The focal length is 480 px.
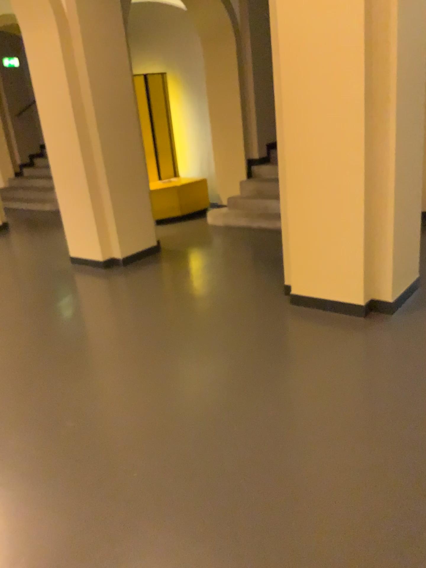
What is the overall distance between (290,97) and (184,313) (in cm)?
167

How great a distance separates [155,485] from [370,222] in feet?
6.65

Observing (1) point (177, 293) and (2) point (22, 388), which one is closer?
(2) point (22, 388)

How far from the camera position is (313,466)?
1948 millimetres

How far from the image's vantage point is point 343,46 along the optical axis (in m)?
2.72

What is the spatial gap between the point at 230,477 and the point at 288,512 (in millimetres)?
285

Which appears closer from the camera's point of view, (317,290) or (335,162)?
(335,162)

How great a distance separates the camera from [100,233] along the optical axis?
4746mm

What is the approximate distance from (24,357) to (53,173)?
7.74 ft

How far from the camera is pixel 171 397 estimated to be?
254 cm

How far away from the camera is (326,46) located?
278cm

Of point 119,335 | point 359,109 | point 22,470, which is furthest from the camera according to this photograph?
point 119,335

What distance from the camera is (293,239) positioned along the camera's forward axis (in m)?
3.38

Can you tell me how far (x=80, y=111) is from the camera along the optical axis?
4.43 meters

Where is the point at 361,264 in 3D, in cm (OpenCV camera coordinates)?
(96, -9, 306)

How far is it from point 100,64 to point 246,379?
10.8 feet

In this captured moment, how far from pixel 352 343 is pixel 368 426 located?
78cm

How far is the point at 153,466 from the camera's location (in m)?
2.05

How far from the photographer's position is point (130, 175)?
187 inches

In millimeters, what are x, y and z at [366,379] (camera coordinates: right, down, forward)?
(803, 530, 2492)

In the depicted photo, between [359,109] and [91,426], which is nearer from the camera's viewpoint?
[91,426]

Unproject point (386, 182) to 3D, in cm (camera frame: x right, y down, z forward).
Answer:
(106, -58, 291)

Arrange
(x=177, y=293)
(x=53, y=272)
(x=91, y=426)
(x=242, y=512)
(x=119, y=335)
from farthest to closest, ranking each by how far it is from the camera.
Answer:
1. (x=53, y=272)
2. (x=177, y=293)
3. (x=119, y=335)
4. (x=91, y=426)
5. (x=242, y=512)
